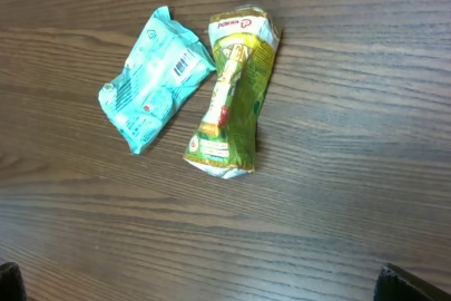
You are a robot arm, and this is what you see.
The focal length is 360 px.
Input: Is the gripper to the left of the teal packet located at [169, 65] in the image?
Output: no
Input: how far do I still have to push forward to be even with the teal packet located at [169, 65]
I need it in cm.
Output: 26.8 cm
